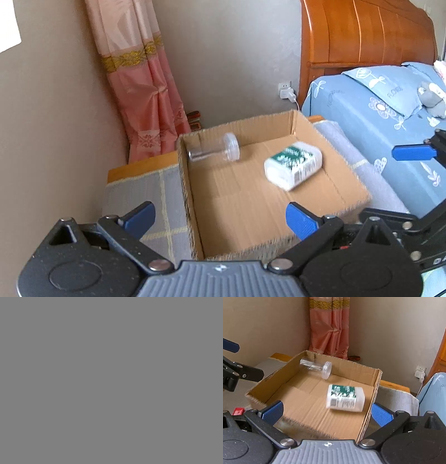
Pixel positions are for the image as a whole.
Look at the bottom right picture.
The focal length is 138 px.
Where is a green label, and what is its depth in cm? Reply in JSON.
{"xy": [344, 398], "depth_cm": 28.9}
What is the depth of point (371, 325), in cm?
96.5
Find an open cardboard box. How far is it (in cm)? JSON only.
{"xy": [351, 368], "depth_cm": 40.6}
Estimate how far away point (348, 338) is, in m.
0.898
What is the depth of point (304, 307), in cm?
75.9
